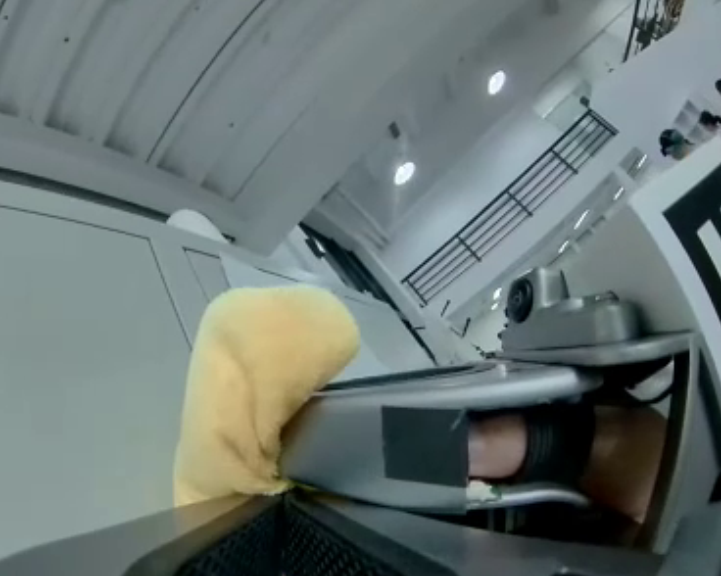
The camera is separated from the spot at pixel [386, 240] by 7.177 metres.
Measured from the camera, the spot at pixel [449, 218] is 6.831 metres away.
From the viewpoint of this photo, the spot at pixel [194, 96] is 1.013 metres away.
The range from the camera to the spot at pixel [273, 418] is 0.074 metres.
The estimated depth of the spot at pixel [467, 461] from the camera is 0.066 metres.
